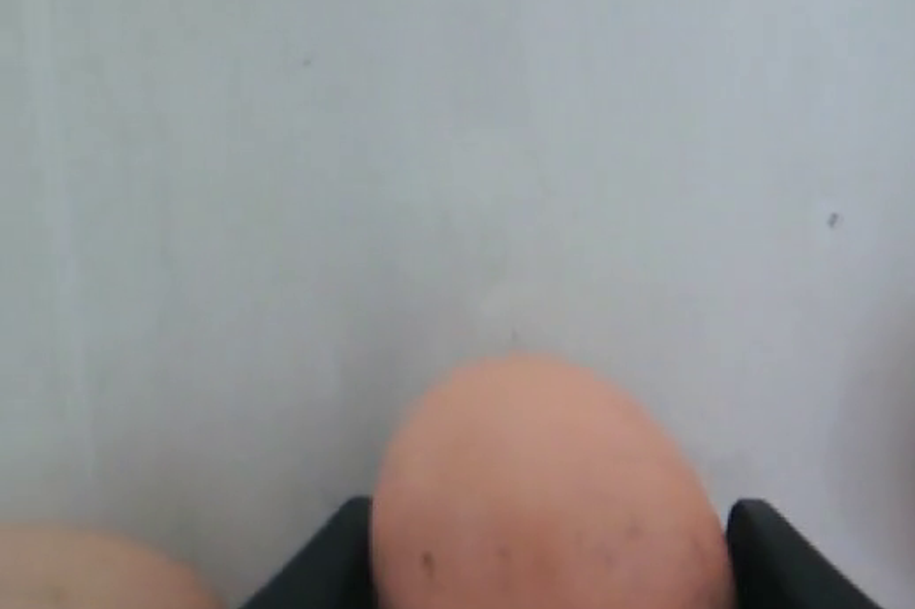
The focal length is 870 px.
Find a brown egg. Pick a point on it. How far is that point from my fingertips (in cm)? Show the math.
Where the fingertips would meet: pixel (559, 562), depth ~ 12.0 cm
Brown egg: pixel (552, 565), depth ~ 8.8 cm
Ahead = object depth - fingertip depth = 8.8 - 12.0 = -3.2 cm
Right of the fingertips ~ -0.1 cm
Down from the fingertips ~ -0.8 cm
Straight-line distance = sqrt(ahead**2 + right**2 + down**2) = sqrt((-3.2)**2 + (-0.1)**2 + (-0.8)**2) = 3.3 cm
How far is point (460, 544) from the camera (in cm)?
9.0
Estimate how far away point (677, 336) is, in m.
0.140
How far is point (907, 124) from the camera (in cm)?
14.5
